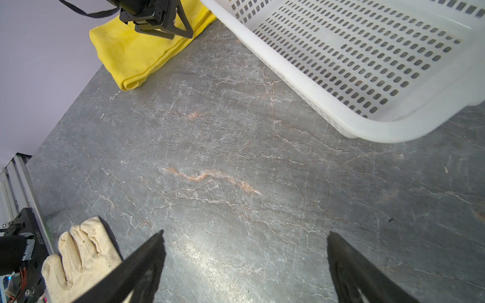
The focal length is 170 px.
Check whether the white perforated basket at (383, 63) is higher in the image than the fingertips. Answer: yes
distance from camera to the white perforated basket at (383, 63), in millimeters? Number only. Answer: 231
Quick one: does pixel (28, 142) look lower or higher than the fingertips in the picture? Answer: higher
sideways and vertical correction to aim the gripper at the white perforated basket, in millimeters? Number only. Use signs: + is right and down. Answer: [190, -81]
